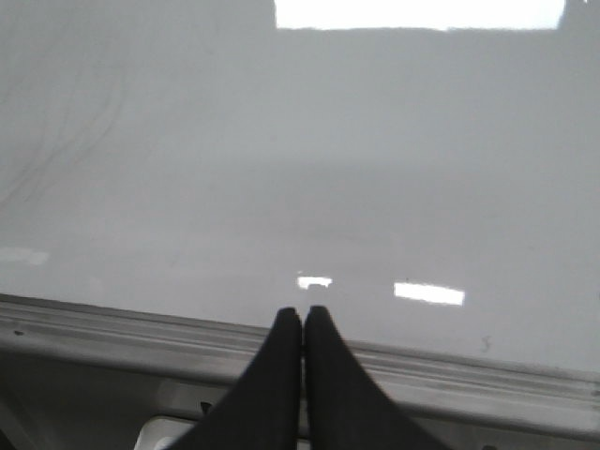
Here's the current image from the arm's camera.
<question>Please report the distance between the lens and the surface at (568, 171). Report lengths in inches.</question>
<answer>6.2 inches</answer>
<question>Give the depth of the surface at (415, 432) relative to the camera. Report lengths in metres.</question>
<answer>0.063 metres</answer>
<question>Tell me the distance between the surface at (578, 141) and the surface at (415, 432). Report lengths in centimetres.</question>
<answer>13.6 centimetres</answer>
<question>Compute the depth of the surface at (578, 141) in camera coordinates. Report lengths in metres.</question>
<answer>0.159 metres</answer>
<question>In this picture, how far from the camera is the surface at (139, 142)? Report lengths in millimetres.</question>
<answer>173 millimetres</answer>
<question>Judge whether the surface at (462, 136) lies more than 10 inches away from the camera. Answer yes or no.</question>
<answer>no</answer>
